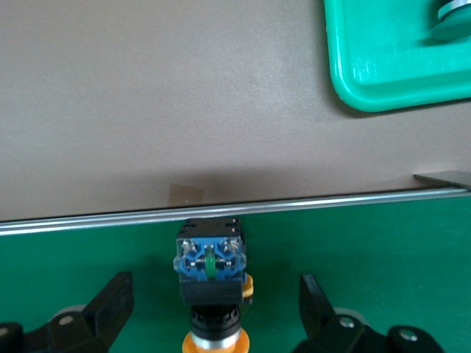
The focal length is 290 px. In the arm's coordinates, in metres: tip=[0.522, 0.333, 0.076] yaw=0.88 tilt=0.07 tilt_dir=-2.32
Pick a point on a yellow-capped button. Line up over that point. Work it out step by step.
Yellow-capped button: pixel (212, 284)
Spot straight below the gripper: (218, 281)
Offset right in the picture ≈ 0.000 m
Offset up in the picture ≈ 0.011 m
Picture right, in the arm's axes = (cos(yaw), sin(yaw)) = (cos(0.88), sin(0.88)) = (0.637, 0.771)
Picture up, in the arm's axes = (-sin(yaw), cos(yaw)) = (-0.771, 0.637)
Move = offset right · picture right + offset up · picture up = 0.000 · (0.637, 0.771) + 0.011 · (-0.771, 0.637) = (-0.008, 0.007) m
Goal = tip + move = (0.522, 0.333) + (-0.008, 0.007) = (0.514, 0.340) m
Length of the move = √((-0.008)² + 0.007²) = 0.011 m
Lined up before moving (within 0.02 m)? 0.011 < 0.02, so yes
